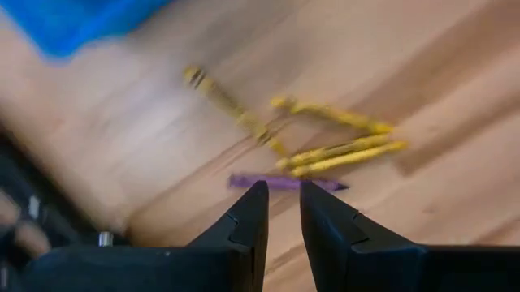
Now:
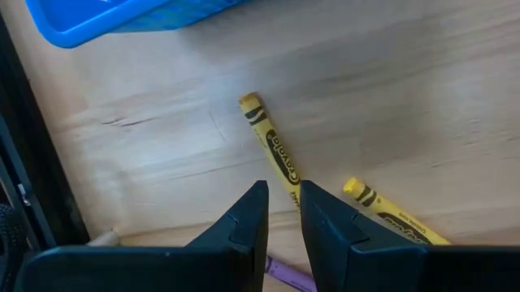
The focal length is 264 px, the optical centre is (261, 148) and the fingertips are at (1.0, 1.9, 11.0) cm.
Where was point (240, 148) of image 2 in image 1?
[194, 108]
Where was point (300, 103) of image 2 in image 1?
[224, 60]
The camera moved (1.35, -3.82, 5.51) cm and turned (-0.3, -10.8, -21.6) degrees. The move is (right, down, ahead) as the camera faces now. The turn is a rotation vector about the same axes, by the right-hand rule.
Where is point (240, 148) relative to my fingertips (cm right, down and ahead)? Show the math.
Match in image 1: (194, 108)
Lens distortion: small
Corrected for the turn = (194, 108) rotated by (0.3, 10.8, 21.6) degrees = (263, 95)
Shift in y = 95 − 148 = -53 px
Pixels from centre = 95 − 148 = -53 px
Depth = (focal length × move down − pixels from centre × move ahead) / shift = (264 × (-3.82) − (-53) × 5.51) / (-53) = (-1008.48 − (-292.03)) / (-53) = -716.45 / (-53) = 13.5 cm
Right of the camera = (x − centre x) × depth / focal length = (240 − 261) × 13.5 / 264 = -1.1 cm
Down from the camera = (y − centre y) × depth / focal length = (148 − 148) × 13.5 / 264 = 0.0 cm
From the fingertips = (right, down, depth) − fingertips = (-1.1, 0.0, 13.5) − (1.0, 1.9, 11.0) = (-2.1, -1.9, 2.5) cm
Between the fingers? no
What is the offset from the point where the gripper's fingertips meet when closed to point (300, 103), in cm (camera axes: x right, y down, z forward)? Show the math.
Match in image 1: (224, 60)
Lens distortion: small
Corrected for the turn = (224, 60) rotated by (0.3, 10.8, 21.6) degrees = (308, 60)
Shift in y = 60 − 103 = -43 px
Pixels from centre = 60 − 148 = -88 px
Depth = (focal length × move down − pixels from centre × move ahead) / shift = (264 × (-3.82) − (-88) × 5.51) / (-43) = (-1008.48 − (-484.88)) / (-43) = -523.6 / (-43) = 12.2 cm
Right of the camera = (x − centre x) × depth / focal length = (300 − 261) × 12.2 / 264 = 1.8 cm
Down from the camera = (y − centre y) × depth / focal length = (103 − 148) × 12.2 / 264 = -2.1 cm
From the fingertips = (right, down, depth) − fingertips = (1.8, -2.1, 12.2) − (1.0, 1.9, 11.0) = (0.8, -4.0, 1.2) cm
Between the fingers? no
